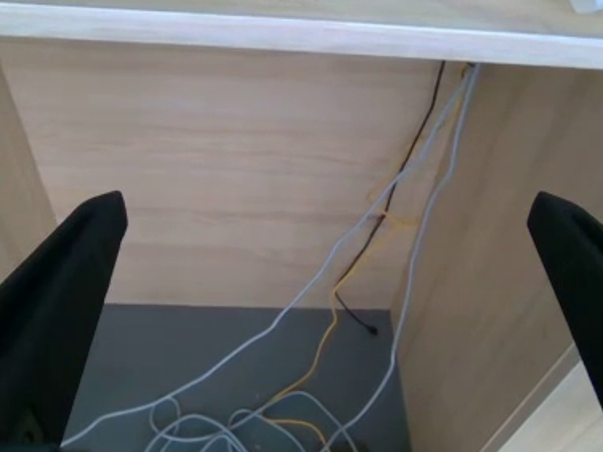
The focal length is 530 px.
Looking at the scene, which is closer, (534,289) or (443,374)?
(534,289)

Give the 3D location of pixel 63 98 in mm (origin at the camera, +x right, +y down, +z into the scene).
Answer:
(-380, -200, 826)

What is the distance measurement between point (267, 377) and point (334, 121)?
0.580 meters

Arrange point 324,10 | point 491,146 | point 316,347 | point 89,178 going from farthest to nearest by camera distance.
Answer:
point 316,347
point 89,178
point 491,146
point 324,10

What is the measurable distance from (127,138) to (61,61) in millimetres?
158

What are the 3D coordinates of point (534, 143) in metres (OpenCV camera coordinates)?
(0.280, -0.098, 0.643)

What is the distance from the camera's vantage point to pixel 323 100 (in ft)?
2.791

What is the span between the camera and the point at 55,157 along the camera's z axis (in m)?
0.907

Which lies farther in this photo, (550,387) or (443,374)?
(443,374)

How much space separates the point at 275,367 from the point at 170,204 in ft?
1.404

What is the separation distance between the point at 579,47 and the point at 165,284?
1033mm

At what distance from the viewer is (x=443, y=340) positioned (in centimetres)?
92.2

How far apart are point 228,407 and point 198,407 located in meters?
0.063

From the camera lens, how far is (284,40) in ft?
0.941

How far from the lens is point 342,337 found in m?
1.208

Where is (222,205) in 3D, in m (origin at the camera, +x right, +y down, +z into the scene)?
(-0.157, -0.035, 1.014)

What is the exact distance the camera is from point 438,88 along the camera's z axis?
83.6cm

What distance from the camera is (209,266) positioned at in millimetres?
1142

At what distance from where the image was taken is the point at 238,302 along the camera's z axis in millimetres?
1239

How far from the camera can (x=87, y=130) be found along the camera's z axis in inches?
34.36

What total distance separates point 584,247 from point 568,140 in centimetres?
52.6

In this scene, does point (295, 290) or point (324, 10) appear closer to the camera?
point (324, 10)

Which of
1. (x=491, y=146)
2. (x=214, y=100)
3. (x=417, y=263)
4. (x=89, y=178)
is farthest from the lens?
(x=417, y=263)
